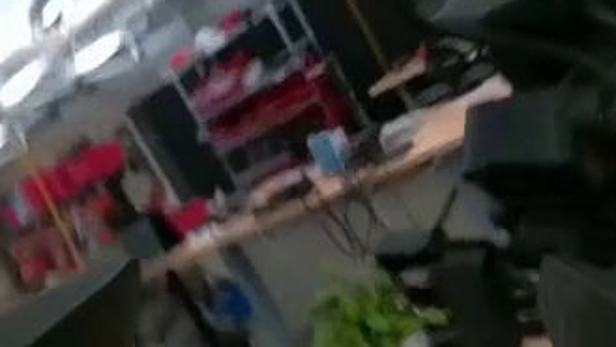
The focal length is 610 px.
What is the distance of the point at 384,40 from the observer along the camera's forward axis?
15.814ft

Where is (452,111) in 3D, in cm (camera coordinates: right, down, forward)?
(53.6, -23.1, 229.0)

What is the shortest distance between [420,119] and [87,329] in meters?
2.425

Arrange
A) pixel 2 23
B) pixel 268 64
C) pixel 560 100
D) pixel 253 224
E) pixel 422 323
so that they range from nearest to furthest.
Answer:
pixel 560 100
pixel 422 323
pixel 253 224
pixel 2 23
pixel 268 64

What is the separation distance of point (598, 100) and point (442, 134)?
1.887 m

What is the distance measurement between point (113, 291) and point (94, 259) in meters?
3.122

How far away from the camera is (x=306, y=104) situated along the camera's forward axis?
16.565 feet

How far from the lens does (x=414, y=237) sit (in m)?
0.310

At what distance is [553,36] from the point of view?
28.0 centimetres

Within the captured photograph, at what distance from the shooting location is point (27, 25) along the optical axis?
4.635 meters

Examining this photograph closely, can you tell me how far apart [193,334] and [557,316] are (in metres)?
3.271

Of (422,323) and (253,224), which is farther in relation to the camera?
(253,224)

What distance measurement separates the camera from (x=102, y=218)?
2.959 m

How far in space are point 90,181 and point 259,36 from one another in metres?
2.451

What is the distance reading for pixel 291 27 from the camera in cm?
496.2

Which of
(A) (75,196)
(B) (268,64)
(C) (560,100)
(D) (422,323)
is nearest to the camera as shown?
(C) (560,100)

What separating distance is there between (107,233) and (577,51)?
287.0 cm

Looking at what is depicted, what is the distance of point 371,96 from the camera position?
189.88 inches

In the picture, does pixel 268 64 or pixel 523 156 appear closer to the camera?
pixel 523 156

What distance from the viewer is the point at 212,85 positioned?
16.889 feet

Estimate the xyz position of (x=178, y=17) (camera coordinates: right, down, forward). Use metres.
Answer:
(-1.088, -1.301, 5.063)

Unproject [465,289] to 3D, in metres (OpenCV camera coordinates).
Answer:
(0.072, 0.053, 0.279)

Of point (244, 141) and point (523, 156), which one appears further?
point (244, 141)
